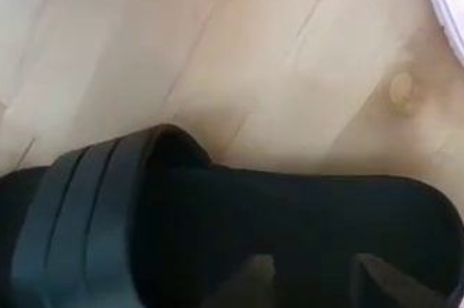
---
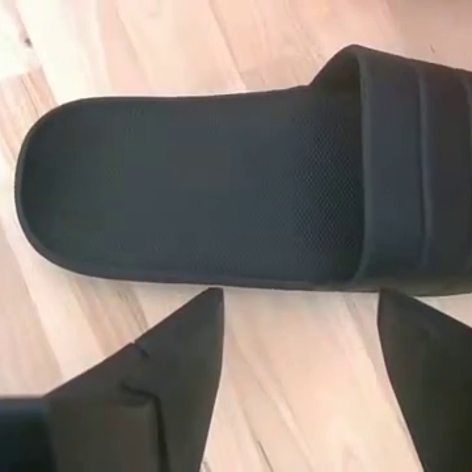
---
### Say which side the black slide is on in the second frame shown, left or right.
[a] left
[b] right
b

